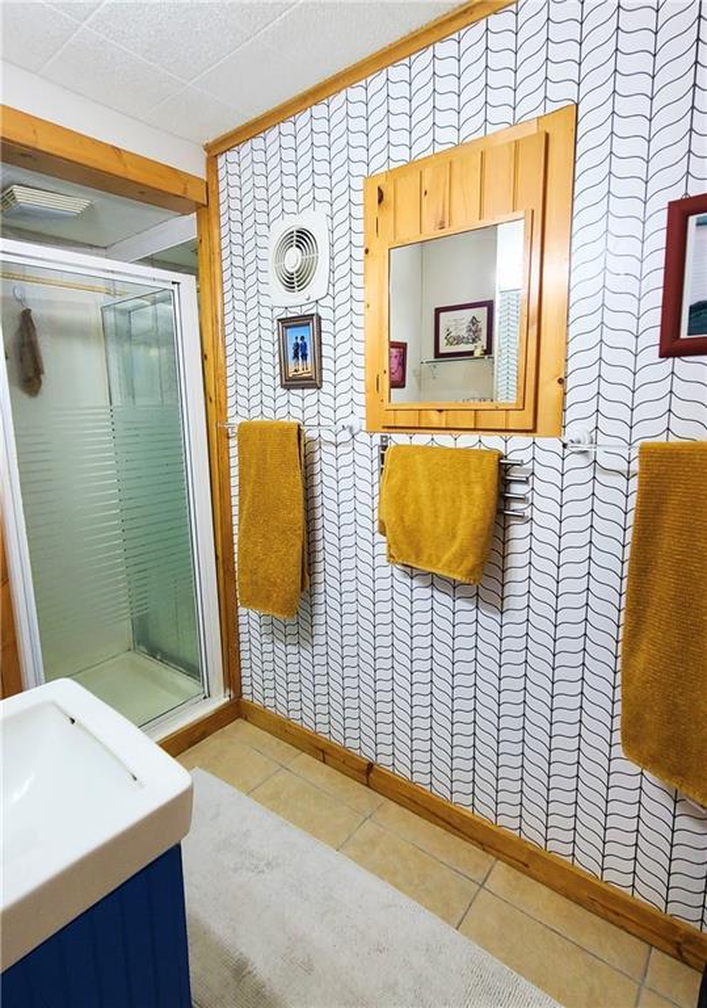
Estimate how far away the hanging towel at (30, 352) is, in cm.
184.4
